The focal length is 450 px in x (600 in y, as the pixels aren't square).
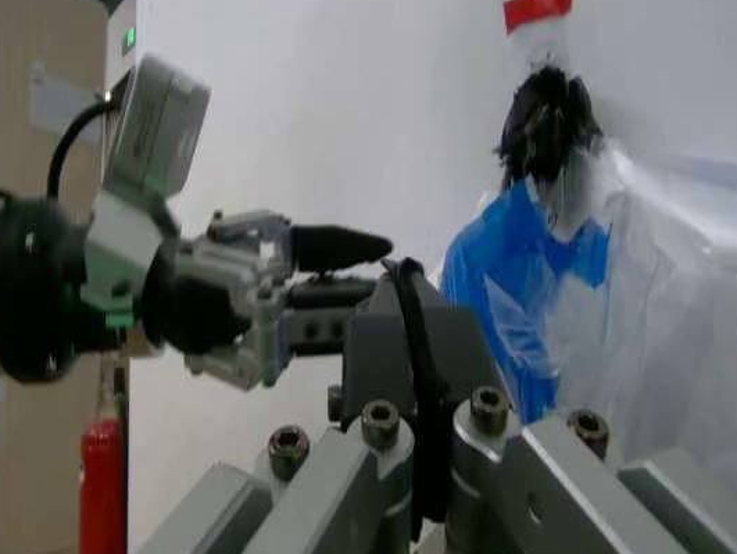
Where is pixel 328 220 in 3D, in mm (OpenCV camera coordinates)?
(-50, -52, 554)

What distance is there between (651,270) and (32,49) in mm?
2307

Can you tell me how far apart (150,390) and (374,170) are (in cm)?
53.2

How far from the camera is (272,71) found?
64.1cm

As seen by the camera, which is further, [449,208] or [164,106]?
[449,208]

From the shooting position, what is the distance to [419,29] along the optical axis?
1.622 ft

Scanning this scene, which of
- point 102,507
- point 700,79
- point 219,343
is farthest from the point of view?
point 102,507

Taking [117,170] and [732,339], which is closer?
[117,170]

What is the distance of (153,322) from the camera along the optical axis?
0.201 meters

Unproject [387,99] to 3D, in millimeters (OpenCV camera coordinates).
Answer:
(21, -150, 513)

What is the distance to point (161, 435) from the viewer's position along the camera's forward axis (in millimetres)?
745

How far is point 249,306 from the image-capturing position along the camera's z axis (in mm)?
180

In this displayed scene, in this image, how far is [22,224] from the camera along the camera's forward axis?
0.640ft

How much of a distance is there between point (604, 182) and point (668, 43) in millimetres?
97

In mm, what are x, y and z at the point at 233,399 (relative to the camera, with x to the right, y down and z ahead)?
(-196, 133, 642)

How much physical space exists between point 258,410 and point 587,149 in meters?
0.455

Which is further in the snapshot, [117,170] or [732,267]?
[732,267]

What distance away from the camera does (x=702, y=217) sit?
0.302 metres

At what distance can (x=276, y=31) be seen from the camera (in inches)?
25.34

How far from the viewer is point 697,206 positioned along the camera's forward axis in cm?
30.7

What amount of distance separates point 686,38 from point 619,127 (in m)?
0.061

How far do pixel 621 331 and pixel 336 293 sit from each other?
0.217 metres

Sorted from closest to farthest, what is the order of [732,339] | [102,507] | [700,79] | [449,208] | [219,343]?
1. [219,343]
2. [732,339]
3. [700,79]
4. [449,208]
5. [102,507]
